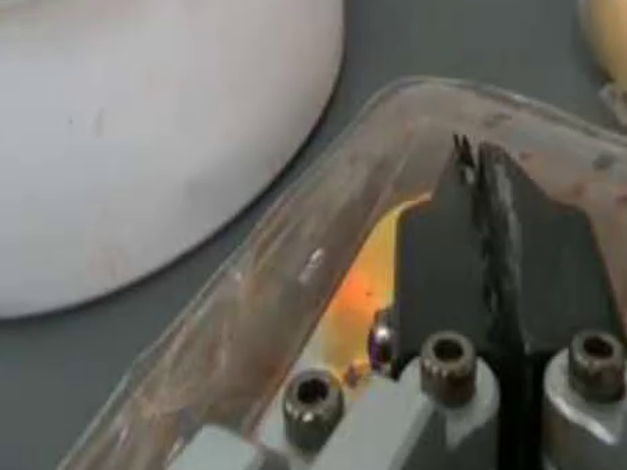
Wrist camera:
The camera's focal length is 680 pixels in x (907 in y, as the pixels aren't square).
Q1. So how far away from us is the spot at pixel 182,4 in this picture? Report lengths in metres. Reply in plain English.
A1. Relative to the camera, the spot at pixel 182,4 sits at a depth of 0.183 metres.

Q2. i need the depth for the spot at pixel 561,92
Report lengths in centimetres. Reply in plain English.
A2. The camera is separated from the spot at pixel 561,92 by 24.0 centimetres.

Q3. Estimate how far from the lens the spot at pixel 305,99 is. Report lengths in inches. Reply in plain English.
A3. The spot at pixel 305,99 lies at roughly 9.5 inches from the camera.

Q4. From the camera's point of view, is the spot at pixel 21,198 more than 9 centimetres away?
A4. yes

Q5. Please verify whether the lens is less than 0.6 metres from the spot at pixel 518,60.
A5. yes

